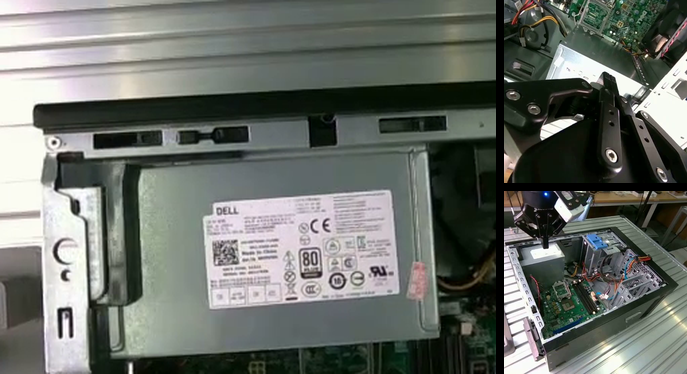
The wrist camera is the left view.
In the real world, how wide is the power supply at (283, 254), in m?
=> 0.083 metres.
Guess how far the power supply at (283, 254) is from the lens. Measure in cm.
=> 21.6 centimetres.
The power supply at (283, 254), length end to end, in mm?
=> 134 millimetres.
